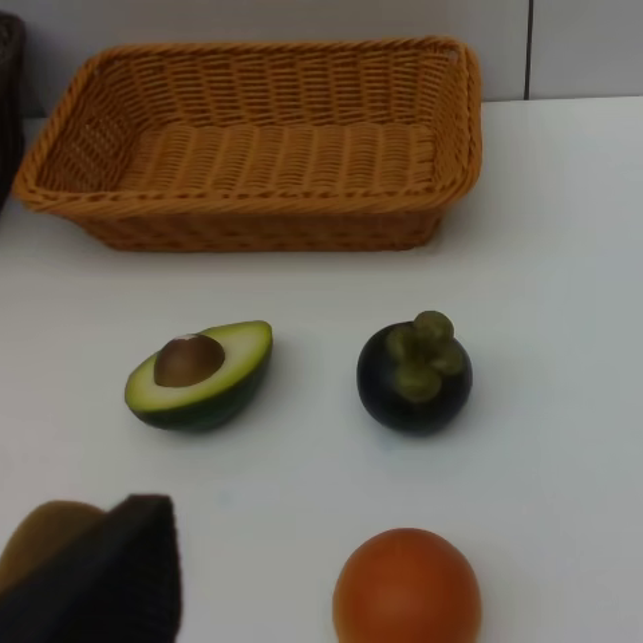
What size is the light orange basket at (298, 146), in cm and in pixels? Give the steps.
True size ≈ 30.2 cm
Edge pixels: (29, 153), (481, 141)
Size in the image = sqrt((481 - 29)^2 + (153 - 141)^2) = 452 px
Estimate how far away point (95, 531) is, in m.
0.104
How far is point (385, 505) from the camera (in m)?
0.424
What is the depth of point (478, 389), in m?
0.475
